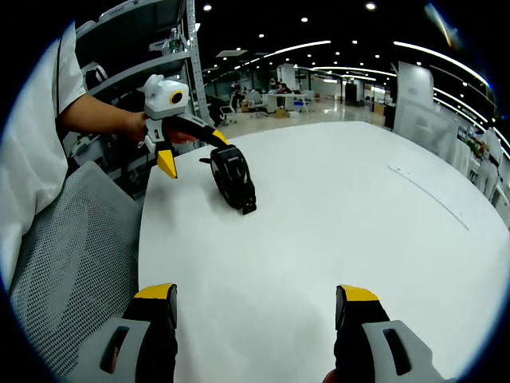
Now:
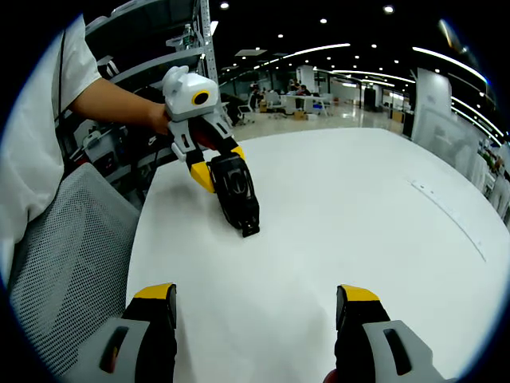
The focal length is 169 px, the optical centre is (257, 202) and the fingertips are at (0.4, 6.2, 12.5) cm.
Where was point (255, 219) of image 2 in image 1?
[252, 199]
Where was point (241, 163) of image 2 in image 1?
[238, 153]
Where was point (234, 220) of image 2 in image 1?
[234, 201]
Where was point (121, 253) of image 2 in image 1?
[127, 247]
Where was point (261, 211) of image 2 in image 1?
[256, 192]
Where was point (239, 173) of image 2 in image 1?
[237, 160]
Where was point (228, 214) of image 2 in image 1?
[228, 195]
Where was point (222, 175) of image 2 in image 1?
[223, 162]
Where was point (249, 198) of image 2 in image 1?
[246, 181]
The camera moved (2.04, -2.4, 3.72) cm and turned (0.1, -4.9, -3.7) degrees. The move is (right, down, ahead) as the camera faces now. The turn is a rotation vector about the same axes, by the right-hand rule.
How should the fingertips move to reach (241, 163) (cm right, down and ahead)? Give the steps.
Match in image 1: (238, 153)
Lens distortion: too large to triangulate
Depth ≈ 22.0 cm
Right of the camera = (x − centre x) × depth / focal length = (241 − 257) × 22.0 / 169 = -2.1 cm
Down from the camera = (y − centre y) × depth / focal length = (163 − 202) × 22.0 / 169 = -5.1 cm
Offset = (right, down, depth) − fingertips = (-2.1, -5.1, 22.0) − (0.4, 6.2, 12.5) = (-2.5, -11.3, 9.5) cm
Between the fingers? no
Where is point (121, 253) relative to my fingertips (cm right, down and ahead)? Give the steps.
Match in image 1: (127, 247)
Lens distortion: too large to triangulate
Depth ≈ 21.0 cm
Right of the camera ≈ -23.2 cm
Down from the camera ≈ 8.6 cm
Offset = (right, down, depth) − fingertips = (-23.2, 8.6, 21.0) − (0.4, 6.2, 12.5) = (-23.6, 2.4, 8.5) cm
Between the fingers? no
